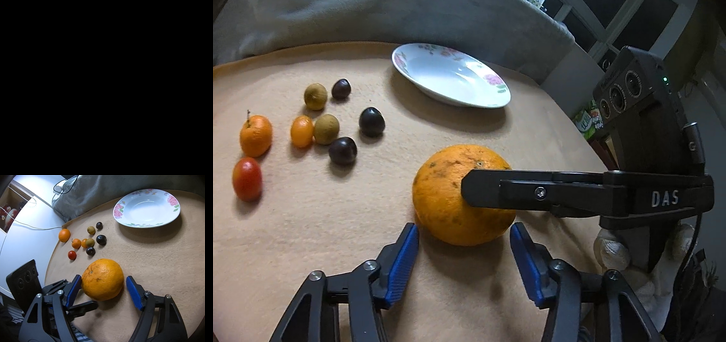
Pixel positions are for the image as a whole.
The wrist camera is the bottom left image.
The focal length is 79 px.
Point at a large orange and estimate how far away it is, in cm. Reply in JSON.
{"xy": [102, 279], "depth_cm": 9.7}
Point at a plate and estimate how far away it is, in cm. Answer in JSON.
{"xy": [147, 225], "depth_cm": 12.1}
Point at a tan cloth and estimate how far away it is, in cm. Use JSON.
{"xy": [153, 264], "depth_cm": 11.1}
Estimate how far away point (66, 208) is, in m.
0.368
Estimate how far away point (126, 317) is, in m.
0.097
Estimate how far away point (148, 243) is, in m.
0.131
